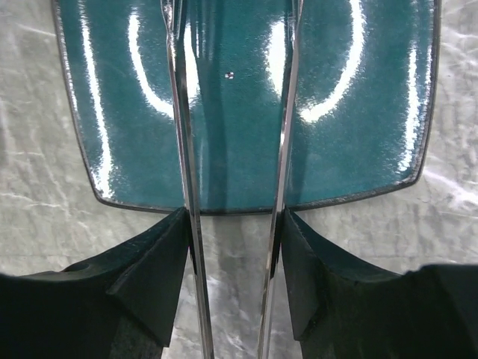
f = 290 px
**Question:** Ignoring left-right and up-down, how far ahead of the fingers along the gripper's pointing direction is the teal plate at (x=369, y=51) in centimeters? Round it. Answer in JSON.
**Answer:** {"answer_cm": 5}

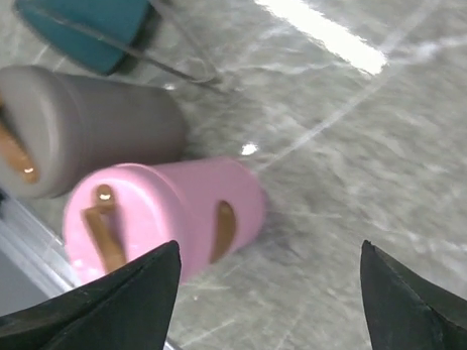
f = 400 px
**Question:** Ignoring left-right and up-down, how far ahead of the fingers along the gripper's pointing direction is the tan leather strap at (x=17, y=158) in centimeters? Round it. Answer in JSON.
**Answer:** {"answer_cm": 14}

